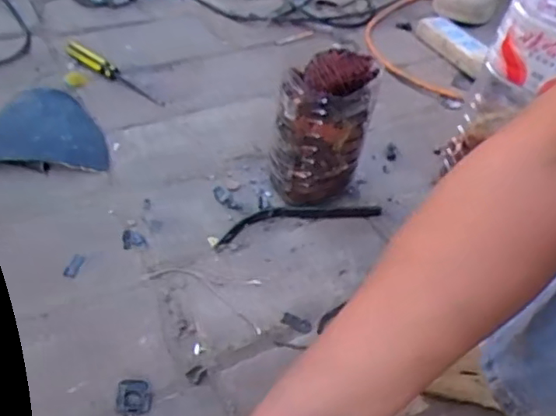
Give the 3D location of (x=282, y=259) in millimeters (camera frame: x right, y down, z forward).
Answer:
(5, 53, 603)

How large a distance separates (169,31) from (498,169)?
2.403ft

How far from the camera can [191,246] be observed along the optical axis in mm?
602

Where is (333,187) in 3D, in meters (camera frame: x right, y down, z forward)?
(0.061, -0.023, 0.647)

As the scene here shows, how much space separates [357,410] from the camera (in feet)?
1.067

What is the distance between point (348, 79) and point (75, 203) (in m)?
0.317

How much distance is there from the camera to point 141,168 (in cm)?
68.7

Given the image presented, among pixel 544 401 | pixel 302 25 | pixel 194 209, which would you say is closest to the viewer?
pixel 544 401

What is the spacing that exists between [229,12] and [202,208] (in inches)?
19.49

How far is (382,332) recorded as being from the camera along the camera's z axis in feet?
1.036

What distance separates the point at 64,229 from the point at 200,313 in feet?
0.557

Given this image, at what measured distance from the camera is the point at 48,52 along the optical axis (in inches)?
34.00

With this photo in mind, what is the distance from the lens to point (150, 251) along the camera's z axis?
59.8 cm

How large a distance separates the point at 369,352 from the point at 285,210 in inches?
13.45

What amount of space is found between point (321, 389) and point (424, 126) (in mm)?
545

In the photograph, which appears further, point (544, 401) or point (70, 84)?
point (70, 84)

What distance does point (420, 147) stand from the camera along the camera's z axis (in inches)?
29.73

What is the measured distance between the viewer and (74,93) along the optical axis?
793 mm

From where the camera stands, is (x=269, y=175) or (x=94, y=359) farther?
(x=269, y=175)

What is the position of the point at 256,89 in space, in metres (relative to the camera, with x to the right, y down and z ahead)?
(-0.030, -0.166, 0.821)

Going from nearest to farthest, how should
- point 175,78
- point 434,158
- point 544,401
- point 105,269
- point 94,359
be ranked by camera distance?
point 544,401
point 94,359
point 105,269
point 434,158
point 175,78

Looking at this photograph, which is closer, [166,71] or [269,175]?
[269,175]

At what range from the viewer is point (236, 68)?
2.861ft
